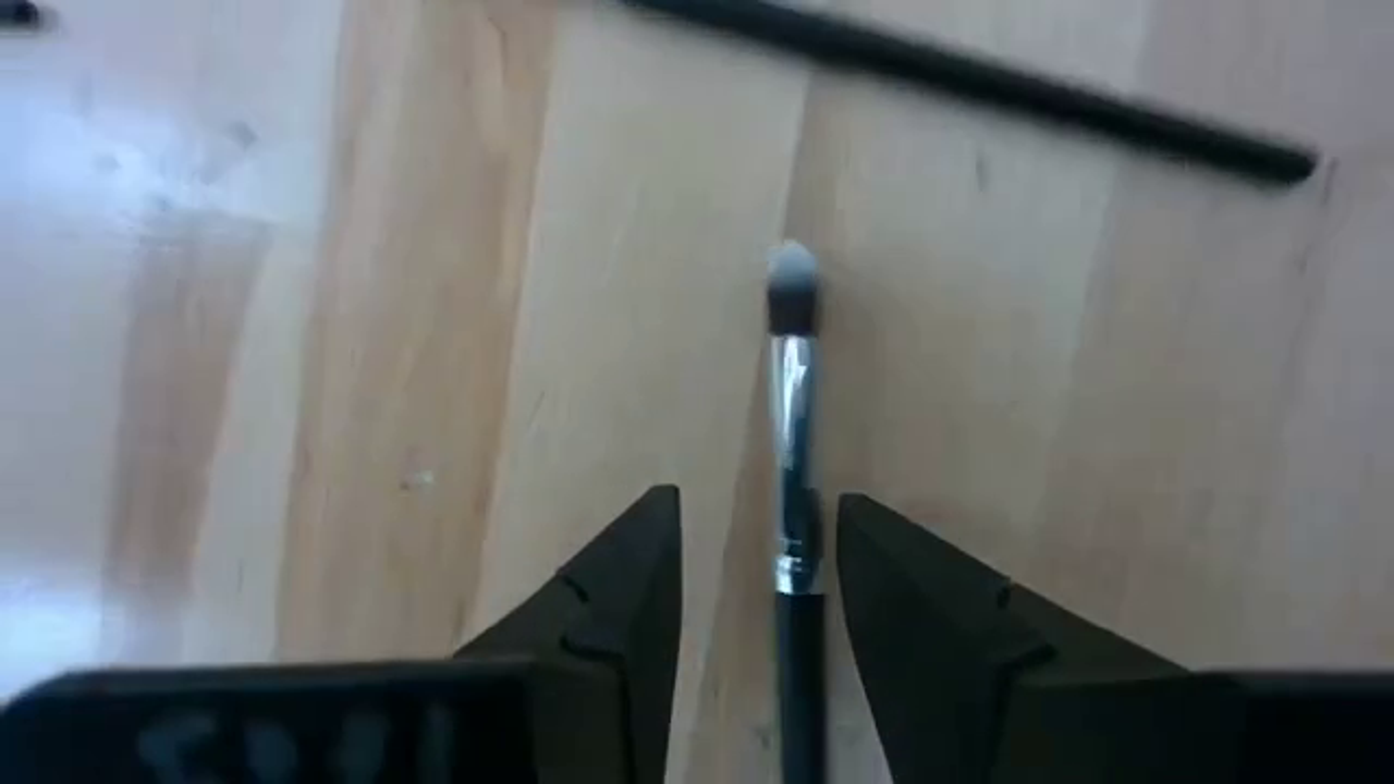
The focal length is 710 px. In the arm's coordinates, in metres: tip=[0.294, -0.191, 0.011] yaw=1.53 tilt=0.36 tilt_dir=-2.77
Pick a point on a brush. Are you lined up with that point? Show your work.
Brush: at (791, 284)
Going straight down, the gripper lands at: (771, 513)
Error right in the picture ≈ 0.003 m
Error up in the picture ≈ 0.038 m
Picture right, in the arm's axes = (cos(yaw), sin(yaw)) = (cos(1.53), sin(1.53)) = (0.041, 0.999)
Picture up, in the arm's axes = (-sin(yaw), cos(yaw)) = (-0.999, 0.041)
Move = error right × picture right + error up × picture up = 0.003 × (0.041, 0.999) + 0.038 × (-0.999, 0.041) = (-0.038, 0.005) m
Target = tip + move = (0.294, -0.191) + (-0.038, 0.005) = (0.256, -0.186) m
Distance to move = √((-0.038)² + 0.005²) = 0.038 m
Lined up (within 0.02 m)? 0.038 ≥ 0.02, so no
